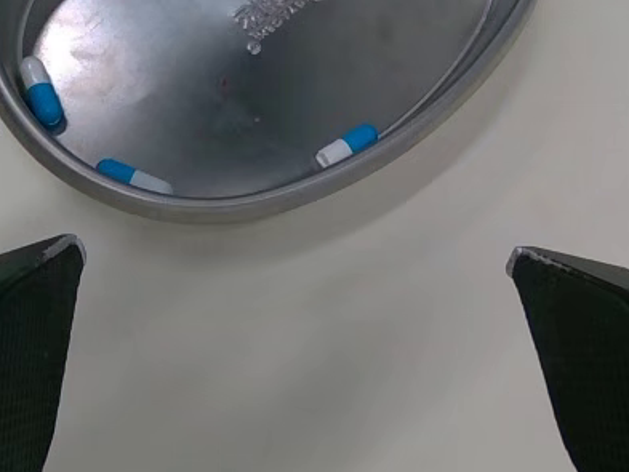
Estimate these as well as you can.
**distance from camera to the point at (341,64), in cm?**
Its depth is about 19.2 cm.

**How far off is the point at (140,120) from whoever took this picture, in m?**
That's 0.173 m.

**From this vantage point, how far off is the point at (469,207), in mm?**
That's 189 mm.

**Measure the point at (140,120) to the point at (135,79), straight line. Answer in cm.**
They're about 1.3 cm apart.

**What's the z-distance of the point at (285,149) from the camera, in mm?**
Somewhere near 182 mm.

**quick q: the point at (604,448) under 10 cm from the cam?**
yes

